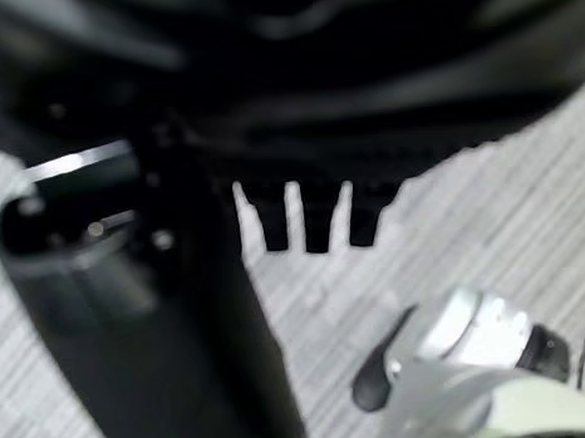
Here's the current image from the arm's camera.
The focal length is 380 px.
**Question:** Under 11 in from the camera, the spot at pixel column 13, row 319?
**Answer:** No

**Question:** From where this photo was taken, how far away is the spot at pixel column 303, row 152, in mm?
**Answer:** 75 mm

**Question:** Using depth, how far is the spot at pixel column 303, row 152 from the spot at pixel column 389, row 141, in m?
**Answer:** 0.019 m

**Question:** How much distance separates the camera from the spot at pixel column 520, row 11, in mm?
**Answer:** 62 mm

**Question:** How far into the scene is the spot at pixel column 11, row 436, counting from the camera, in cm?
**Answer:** 67.6 cm

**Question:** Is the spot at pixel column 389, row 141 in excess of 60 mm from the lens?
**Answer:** Yes

